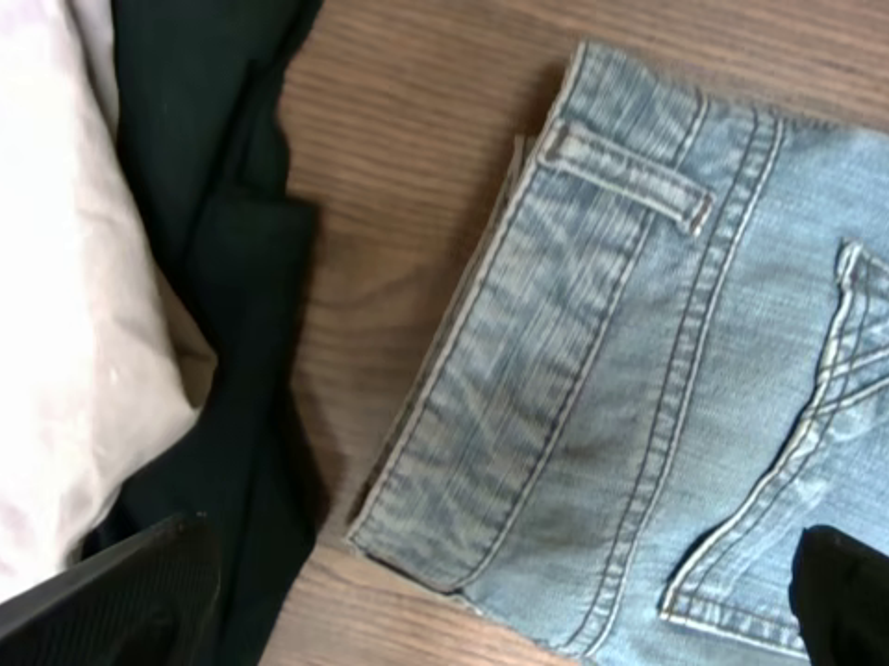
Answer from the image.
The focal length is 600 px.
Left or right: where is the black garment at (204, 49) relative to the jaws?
left
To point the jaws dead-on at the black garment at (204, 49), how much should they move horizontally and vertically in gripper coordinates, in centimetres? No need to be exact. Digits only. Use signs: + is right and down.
-9, -7
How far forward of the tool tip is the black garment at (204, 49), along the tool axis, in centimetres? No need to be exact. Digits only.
12
